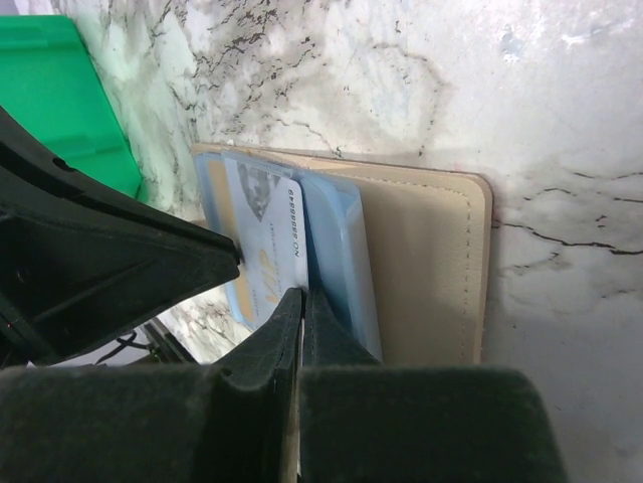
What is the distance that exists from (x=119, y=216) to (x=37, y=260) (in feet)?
0.105

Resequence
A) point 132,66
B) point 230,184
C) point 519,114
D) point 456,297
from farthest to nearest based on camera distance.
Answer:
point 132,66, point 230,184, point 456,297, point 519,114

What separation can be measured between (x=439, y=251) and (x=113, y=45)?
267 mm

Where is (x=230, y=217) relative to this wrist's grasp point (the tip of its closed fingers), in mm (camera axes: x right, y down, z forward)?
(-36, -31, 30)

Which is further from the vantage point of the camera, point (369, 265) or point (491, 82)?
point (369, 265)

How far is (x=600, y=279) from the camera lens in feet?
0.235

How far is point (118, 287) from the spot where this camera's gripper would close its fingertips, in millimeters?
78

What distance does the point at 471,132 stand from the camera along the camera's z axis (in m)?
0.082

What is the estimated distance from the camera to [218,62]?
15.5cm

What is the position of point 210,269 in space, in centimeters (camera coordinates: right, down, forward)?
(-5.1, 1.1, 17.5)

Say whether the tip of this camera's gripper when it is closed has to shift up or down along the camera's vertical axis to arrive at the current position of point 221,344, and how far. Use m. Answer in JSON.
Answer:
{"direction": "down", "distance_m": 0.057}

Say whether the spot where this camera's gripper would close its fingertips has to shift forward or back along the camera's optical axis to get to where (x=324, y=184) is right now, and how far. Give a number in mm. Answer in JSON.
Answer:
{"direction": "back", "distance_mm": 31}

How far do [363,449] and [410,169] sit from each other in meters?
0.077

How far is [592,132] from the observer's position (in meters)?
0.065

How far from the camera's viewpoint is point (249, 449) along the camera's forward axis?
0.165ft

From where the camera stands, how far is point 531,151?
74mm

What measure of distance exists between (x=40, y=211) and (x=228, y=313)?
0.142m

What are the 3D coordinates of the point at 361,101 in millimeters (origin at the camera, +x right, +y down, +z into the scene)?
(10, -37, 103)

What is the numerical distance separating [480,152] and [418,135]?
0.016 metres

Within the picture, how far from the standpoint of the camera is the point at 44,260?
143mm

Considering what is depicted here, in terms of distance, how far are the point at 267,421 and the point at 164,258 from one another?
5.13 inches

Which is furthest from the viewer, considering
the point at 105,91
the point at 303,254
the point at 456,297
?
the point at 105,91

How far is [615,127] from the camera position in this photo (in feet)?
0.204

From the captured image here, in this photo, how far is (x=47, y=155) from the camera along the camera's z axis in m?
0.157

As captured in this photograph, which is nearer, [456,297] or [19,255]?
[456,297]

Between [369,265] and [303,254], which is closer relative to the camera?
[369,265]

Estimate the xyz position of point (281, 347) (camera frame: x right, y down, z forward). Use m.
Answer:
(-0.009, 0.023, 0.088)
